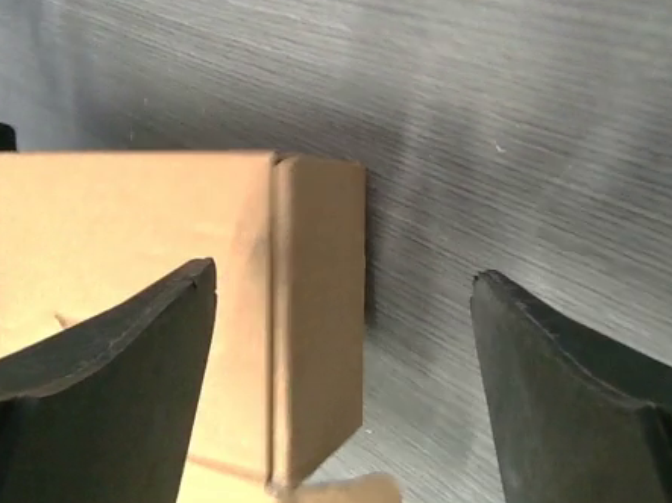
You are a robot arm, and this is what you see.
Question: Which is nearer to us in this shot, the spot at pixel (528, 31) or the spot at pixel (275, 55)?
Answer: The spot at pixel (528, 31) is closest.

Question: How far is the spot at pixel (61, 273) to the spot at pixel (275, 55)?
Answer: About 10.7 cm, straight-line.

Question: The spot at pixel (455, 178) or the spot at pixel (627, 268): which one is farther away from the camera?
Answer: The spot at pixel (455, 178) is further away.

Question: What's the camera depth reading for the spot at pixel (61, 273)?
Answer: Around 20.7 cm.

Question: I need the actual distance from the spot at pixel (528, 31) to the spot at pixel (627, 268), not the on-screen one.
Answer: 6.8 cm or so.

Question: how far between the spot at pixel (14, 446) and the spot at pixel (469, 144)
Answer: ~14.0 cm

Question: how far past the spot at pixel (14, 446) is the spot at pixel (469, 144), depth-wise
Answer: by 10.8 cm

